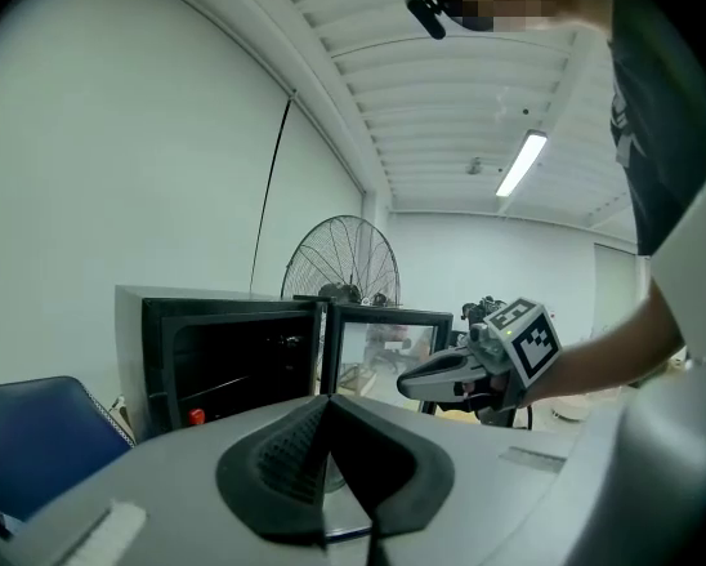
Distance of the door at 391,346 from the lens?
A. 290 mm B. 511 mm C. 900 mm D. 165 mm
B
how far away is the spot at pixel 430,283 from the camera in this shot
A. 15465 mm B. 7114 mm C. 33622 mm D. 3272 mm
D
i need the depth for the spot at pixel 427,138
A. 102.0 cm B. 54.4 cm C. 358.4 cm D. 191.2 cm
D
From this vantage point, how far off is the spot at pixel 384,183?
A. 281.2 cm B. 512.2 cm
A
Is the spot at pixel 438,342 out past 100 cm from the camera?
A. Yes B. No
B
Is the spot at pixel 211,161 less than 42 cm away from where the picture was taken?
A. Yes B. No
B
